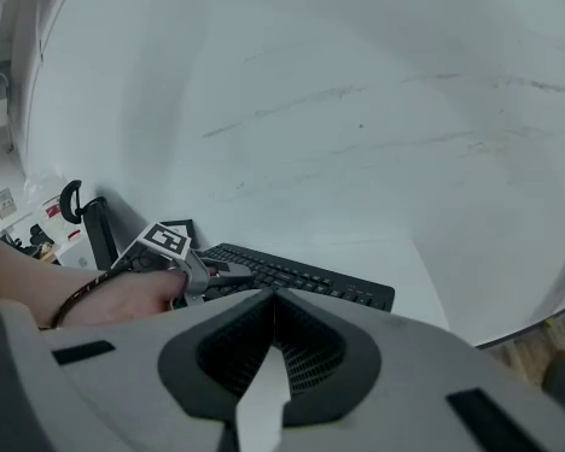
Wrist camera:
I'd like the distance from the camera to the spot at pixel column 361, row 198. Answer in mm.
~348 millimetres
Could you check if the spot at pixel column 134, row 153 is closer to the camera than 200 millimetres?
No
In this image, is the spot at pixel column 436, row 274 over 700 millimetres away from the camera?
No
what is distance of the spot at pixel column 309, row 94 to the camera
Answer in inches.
~10.5 inches
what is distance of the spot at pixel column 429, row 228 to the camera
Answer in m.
~0.343 metres
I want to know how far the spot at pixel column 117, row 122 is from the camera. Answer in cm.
~38.2 centimetres
